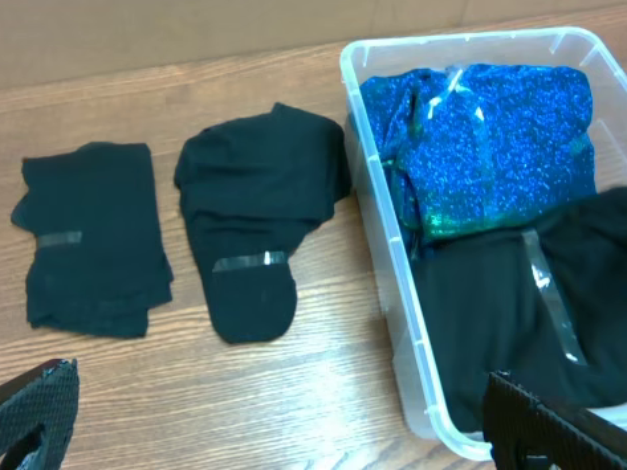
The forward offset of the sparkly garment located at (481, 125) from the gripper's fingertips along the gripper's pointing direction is 31.8 cm.
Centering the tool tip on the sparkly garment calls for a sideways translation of 17.7 cm to the right.
